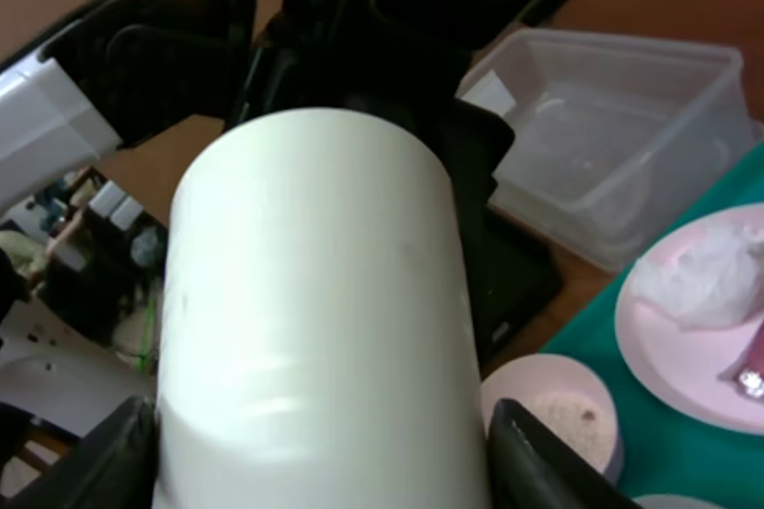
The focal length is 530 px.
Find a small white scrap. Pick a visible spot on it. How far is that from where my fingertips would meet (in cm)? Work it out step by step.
Where the fingertips would meet: at (320, 430), depth ≈ 9.5 cm
Small white scrap: at (723, 280), depth ≈ 36.8 cm
Ahead = object depth - fingertip depth = 36.8 - 9.5 = 27.3 cm
Right of the fingertips ≈ 28.2 cm
Down from the fingertips ≈ -0.3 cm
Total distance = sqrt(ahead^2 + right^2 + down^2) = sqrt(27.3^2 + 28.2^2 + (-0.3)^2) = 39.3 cm
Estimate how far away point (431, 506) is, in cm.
7.3
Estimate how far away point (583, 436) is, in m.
0.401
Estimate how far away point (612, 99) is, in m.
0.609
